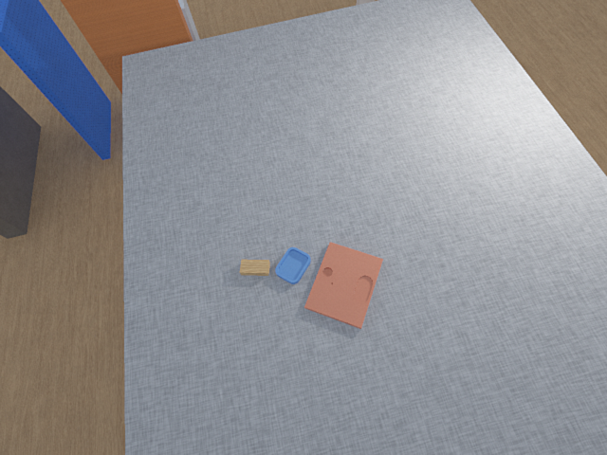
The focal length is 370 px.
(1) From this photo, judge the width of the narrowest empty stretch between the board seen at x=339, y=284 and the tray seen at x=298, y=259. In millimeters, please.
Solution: 26
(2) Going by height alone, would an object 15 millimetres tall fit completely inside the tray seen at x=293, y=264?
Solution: No
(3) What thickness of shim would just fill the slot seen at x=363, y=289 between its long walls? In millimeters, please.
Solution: 33
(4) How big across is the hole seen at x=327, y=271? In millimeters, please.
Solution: 22
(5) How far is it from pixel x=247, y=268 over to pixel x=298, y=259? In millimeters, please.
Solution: 120
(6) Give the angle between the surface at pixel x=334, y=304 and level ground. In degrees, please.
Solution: 0
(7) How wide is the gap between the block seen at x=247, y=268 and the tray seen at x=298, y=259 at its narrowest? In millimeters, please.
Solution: 16
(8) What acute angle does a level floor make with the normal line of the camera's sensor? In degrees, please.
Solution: 63
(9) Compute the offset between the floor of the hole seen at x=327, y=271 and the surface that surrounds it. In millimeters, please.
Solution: 8
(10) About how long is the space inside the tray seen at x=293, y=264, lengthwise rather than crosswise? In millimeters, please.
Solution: 67
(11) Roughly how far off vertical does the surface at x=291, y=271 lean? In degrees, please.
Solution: 89
